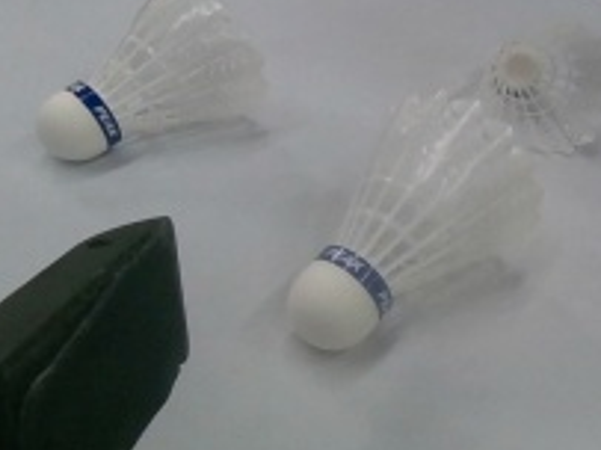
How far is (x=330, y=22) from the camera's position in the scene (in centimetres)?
38.9

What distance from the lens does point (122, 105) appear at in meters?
0.247

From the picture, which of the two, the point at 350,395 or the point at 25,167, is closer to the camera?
the point at 350,395

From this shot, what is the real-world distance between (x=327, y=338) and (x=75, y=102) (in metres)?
0.131

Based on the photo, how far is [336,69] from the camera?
0.338m

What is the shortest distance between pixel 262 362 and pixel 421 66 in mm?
222

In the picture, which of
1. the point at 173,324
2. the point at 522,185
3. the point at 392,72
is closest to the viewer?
the point at 173,324

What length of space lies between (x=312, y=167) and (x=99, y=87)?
83 mm

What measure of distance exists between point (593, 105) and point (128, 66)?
0.201 meters

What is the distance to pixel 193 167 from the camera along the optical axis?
259mm

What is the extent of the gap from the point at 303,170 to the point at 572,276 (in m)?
0.113

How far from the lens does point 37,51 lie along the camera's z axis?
0.322m

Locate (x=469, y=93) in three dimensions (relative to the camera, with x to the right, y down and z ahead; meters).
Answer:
(0.090, -0.070, 0.332)

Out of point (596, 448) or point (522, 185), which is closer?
point (596, 448)

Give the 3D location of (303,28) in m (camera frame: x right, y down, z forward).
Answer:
(0.003, -0.116, 0.379)

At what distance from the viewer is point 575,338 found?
0.196 m

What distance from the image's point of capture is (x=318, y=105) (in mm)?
306

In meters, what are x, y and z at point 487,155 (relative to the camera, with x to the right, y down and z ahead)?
(0.057, -0.021, 0.188)

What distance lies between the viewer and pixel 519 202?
0.191 m

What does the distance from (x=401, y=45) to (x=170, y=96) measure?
0.171 m

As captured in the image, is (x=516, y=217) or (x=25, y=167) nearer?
(x=516, y=217)

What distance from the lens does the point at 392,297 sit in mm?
183

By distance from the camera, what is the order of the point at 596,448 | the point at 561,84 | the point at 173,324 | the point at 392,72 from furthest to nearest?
the point at 392,72, the point at 561,84, the point at 596,448, the point at 173,324
